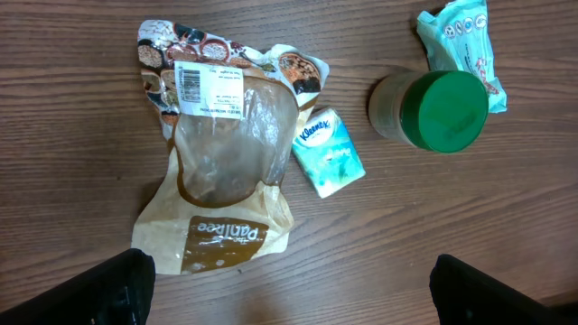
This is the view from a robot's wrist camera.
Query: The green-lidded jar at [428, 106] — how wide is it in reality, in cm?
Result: 6.2 cm
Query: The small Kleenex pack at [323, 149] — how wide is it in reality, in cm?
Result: 5.2 cm
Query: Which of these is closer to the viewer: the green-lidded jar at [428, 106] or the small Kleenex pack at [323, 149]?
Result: the green-lidded jar
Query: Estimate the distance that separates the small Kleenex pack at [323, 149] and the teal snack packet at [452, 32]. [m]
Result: 0.168 m
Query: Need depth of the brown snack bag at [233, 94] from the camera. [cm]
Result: 22.1 cm
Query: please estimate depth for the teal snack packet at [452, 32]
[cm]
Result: 27.8 cm
